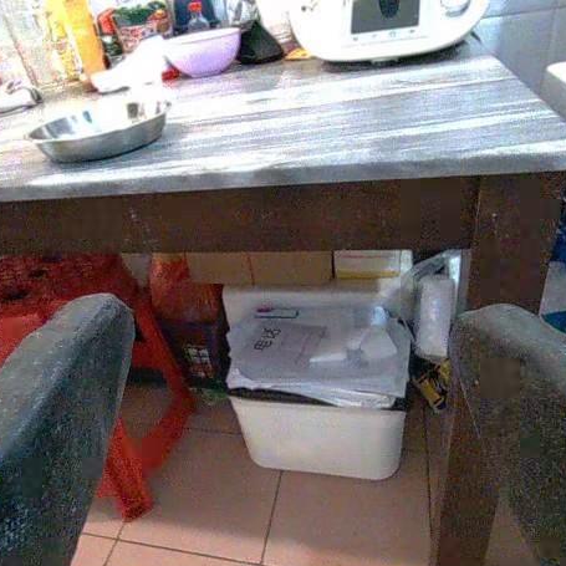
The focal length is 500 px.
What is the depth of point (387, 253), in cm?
100.3
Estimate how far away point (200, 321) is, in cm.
117.9
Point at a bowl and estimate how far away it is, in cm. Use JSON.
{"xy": [207, 52], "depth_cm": 85.3}
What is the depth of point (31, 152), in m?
0.586
